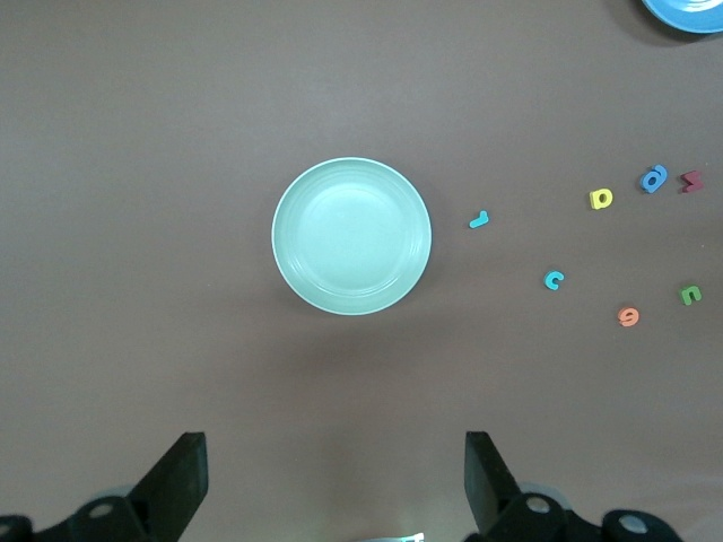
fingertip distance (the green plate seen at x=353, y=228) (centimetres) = 41.3
